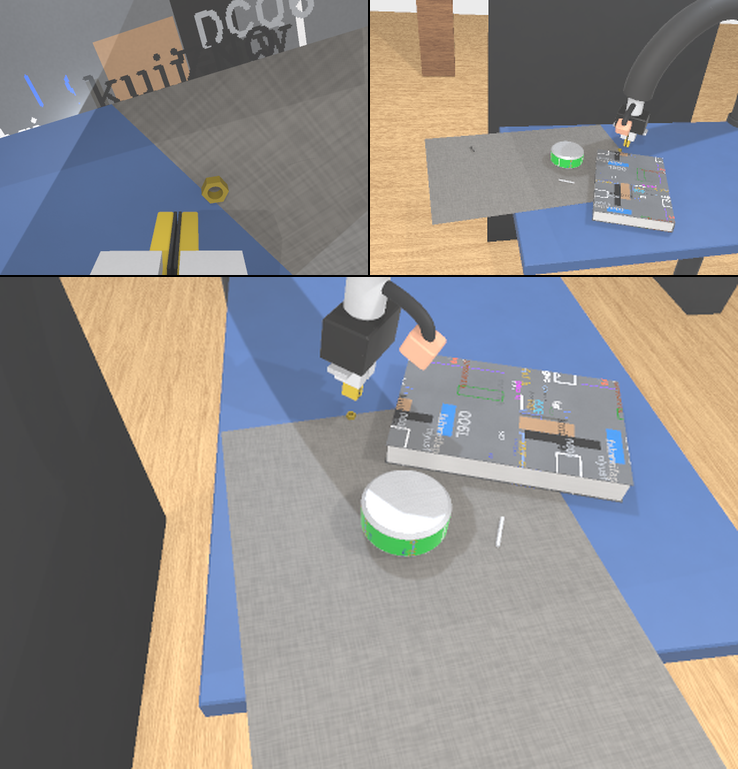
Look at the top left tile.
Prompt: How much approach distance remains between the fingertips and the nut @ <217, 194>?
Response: 1.8 centimeters

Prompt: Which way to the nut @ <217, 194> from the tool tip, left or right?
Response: right

